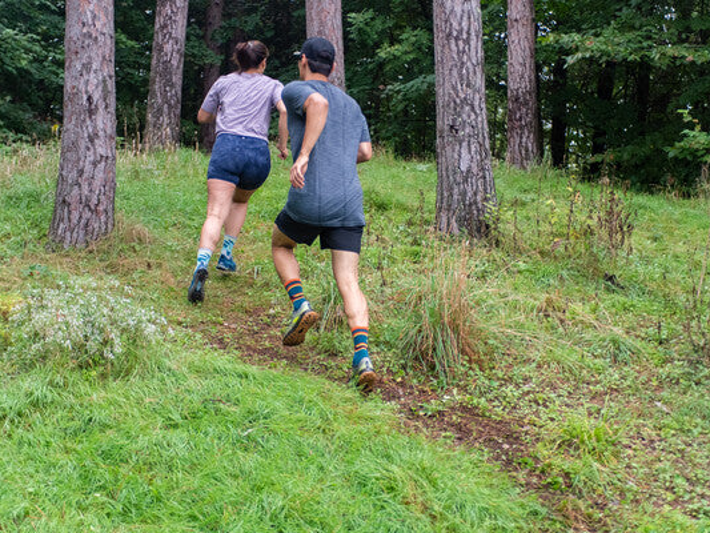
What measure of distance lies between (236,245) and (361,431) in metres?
4.33

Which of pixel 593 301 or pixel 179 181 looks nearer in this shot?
pixel 593 301

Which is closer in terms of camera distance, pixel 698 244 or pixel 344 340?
pixel 344 340

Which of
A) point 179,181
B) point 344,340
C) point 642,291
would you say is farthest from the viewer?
point 179,181

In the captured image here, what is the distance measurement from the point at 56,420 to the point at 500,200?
6907 millimetres

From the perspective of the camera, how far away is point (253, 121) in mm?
5928

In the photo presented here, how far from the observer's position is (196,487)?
3013mm

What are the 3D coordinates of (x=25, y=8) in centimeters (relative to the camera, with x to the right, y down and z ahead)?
(-725, -568, 1451)

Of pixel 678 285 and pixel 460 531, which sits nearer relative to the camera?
pixel 460 531

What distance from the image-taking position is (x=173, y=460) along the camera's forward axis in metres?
3.21

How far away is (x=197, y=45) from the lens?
57.4 ft

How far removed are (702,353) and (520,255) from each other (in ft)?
8.31

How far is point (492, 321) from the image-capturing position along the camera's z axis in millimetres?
5244

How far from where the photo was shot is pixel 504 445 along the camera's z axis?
388 centimetres

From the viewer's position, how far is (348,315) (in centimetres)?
431

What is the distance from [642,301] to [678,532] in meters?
3.31

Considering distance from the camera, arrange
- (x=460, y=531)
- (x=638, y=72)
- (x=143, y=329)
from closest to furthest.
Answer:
(x=460, y=531) → (x=143, y=329) → (x=638, y=72)

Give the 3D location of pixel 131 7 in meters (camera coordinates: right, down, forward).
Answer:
(-6.02, -6.97, 17.75)

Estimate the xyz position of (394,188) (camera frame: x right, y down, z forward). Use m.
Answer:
(0.61, -1.19, 10.11)

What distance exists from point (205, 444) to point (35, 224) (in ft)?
15.2

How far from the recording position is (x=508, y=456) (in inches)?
148

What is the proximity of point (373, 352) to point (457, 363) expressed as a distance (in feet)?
2.13

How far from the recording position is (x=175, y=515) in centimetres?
285
